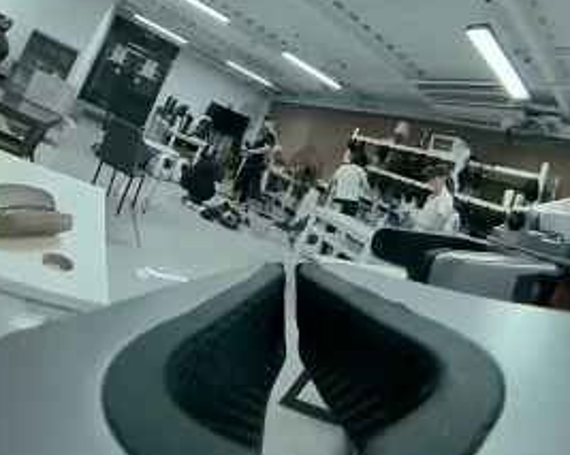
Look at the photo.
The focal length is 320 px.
[request] What distance separates the surface at (436, 41) from the camera?
[A] 2.88 meters [B] 1.86 meters [C] 4.46 meters
[reply] A
[request] How much distance separates the camera from the case seen at (28, 212)?
[A] 1.97 meters [B] 0.99 meters [C] 0.50 meters [D] 0.25 meters
[reply] C
[request] Can you tell me which is farther away, the surface at (383, 114) or the surface at (526, 133)?
[A] the surface at (526, 133) [B] the surface at (383, 114)
[reply] B
[request] The surface at (344, 184) — depth?
[A] 4.18 meters [B] 2.57 meters
[reply] A
[request] I'd like the distance from the camera to the surface at (127, 45).
[A] 1.38 meters [B] 2.30 meters [C] 3.81 meters
[reply] C
